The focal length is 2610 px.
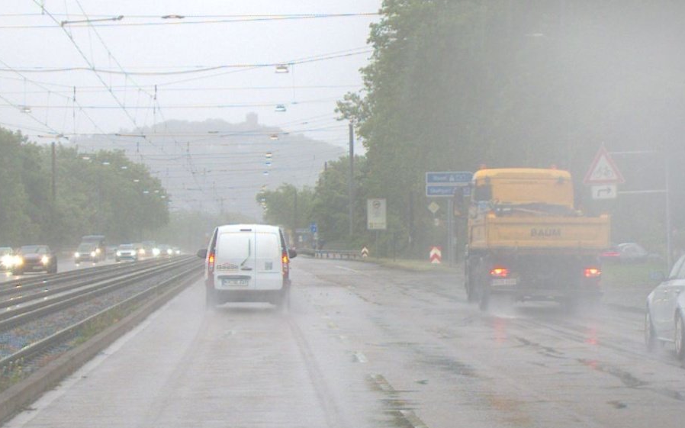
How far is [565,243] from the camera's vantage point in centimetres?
5238

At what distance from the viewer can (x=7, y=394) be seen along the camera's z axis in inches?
920

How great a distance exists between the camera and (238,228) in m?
52.5

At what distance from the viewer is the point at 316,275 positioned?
173 feet

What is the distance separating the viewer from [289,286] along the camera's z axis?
5250 centimetres
